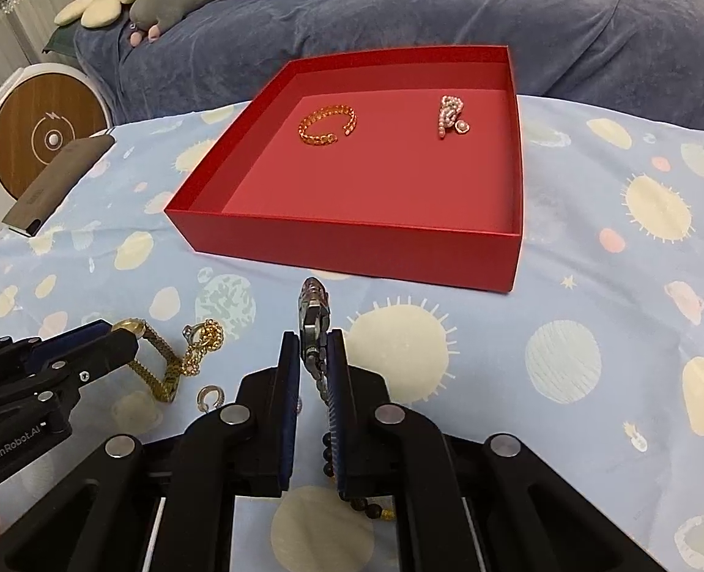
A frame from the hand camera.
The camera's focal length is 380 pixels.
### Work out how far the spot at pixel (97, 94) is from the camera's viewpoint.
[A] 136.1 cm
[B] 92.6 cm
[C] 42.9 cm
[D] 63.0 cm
B

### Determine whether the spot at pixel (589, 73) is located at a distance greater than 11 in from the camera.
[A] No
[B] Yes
B

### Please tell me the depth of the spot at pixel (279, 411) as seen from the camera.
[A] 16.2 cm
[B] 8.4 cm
B

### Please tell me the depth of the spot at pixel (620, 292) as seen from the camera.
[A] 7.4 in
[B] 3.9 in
A

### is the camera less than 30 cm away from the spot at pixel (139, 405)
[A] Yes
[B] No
A

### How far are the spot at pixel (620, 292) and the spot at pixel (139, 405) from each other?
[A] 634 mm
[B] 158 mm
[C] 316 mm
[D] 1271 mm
C

